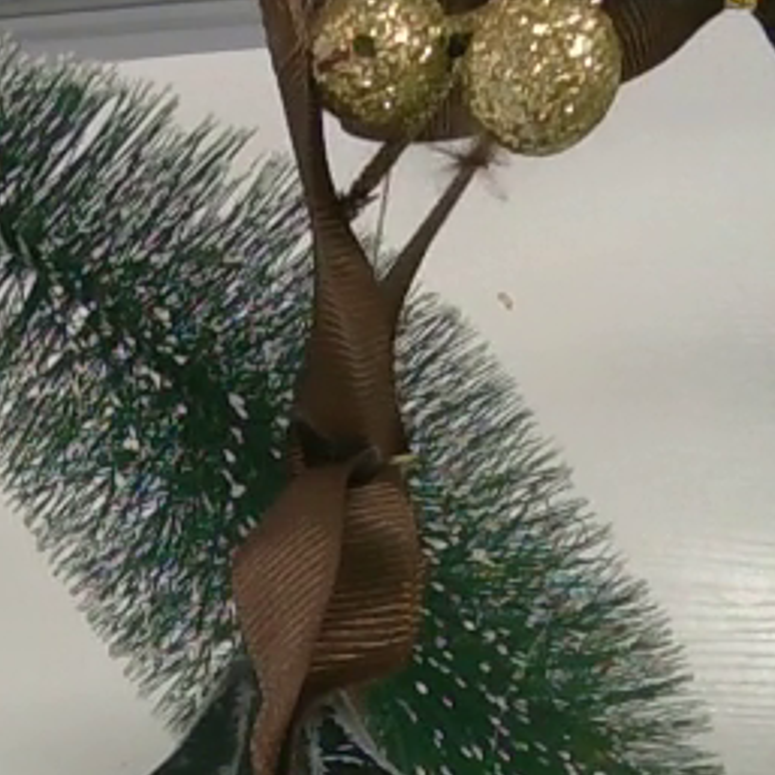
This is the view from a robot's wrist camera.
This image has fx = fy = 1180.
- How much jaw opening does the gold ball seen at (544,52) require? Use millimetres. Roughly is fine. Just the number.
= 14
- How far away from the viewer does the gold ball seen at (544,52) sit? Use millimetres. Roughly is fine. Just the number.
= 103
